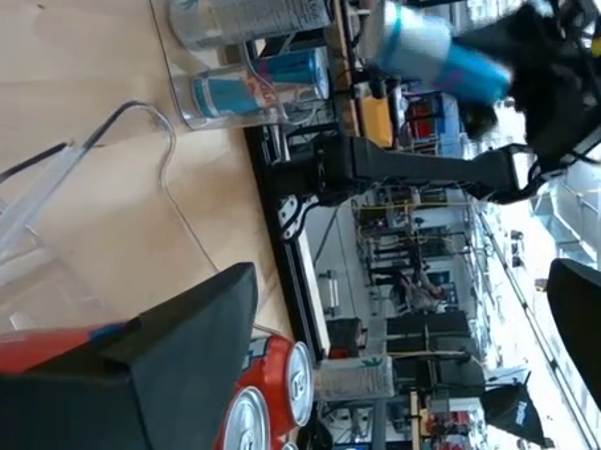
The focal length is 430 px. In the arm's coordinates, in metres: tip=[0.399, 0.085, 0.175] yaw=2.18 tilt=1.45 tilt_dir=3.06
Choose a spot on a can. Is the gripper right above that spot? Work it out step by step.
Can: pixel (266, 5)
Spot straight below the gripper: left of the picture
Gap right in the picture ~ 0.102 m
Gap up in the picture ~ 0.286 m
Picture right, in the arm's axes = (cos(yaw), sin(yaw)) = (cos(2.18), sin(2.18)) = (-0.572, 0.820)
Picture up, in the arm's axes = (-sin(yaw), cos(yaw)) = (-0.820, -0.572)
Move = gap right * picture right + gap up * picture up = 0.102 * (-0.572, 0.820) + 0.286 * (-0.820, -0.572) = (-0.293, -0.080) m
Target = tip + move = (0.399, 0.085) + (-0.293, -0.080) = (0.106, 0.005) m
Length of the move = sqrt((-0.293)**2 + (-0.080)**2) = 0.304 m
Lined up (within 0.02 m)? 0.304 >= 0.02, so no
